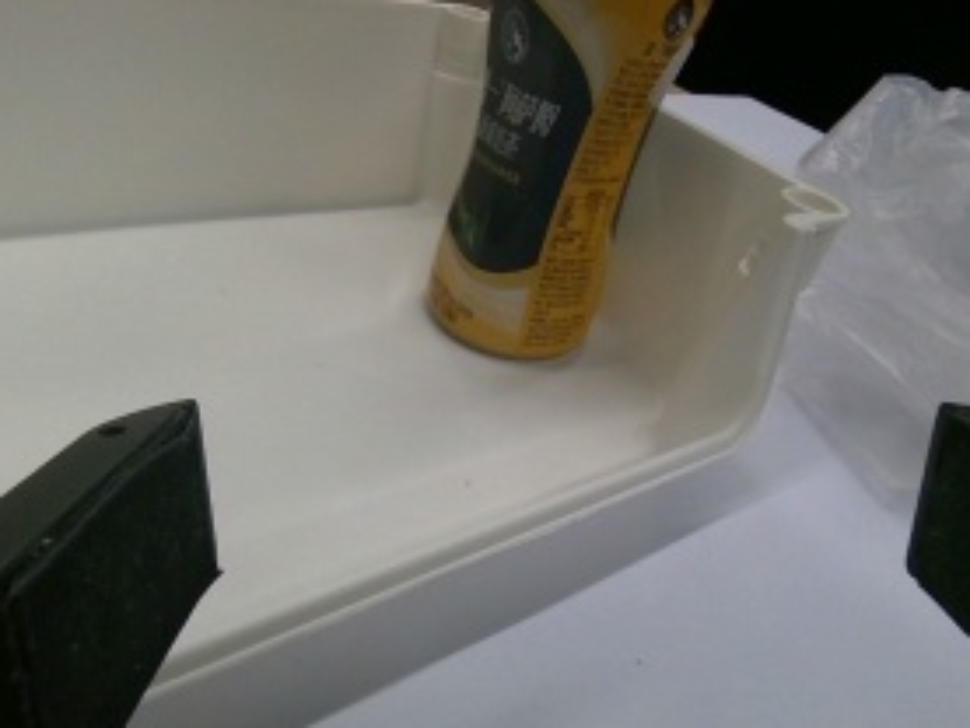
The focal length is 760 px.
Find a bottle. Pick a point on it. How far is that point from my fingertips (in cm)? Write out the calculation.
Where the fingertips would meet: pixel (548, 470), depth: about 11.4 cm
Bottle: pixel (583, 54), depth: about 20.7 cm
Ahead = object depth - fingertip depth = 20.7 - 11.4 = 9.3 cm
Right of the fingertips: about 1.8 cm
Down from the fingertips: about -10.8 cm
Straight-line distance = sqrt(ahead^2 + right^2 + down^2) = sqrt(9.3^2 + 1.8^2 + (-10.8)^2) = 14.4 cm
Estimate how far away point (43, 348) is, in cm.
21.9
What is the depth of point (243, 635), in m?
0.136
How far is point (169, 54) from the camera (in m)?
0.255
